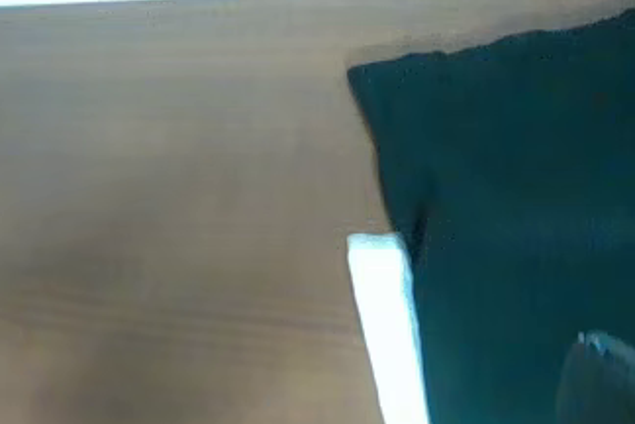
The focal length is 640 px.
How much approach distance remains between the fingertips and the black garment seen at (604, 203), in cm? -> 28.0 cm
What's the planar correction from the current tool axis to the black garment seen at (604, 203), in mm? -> 217 mm right and 141 mm down
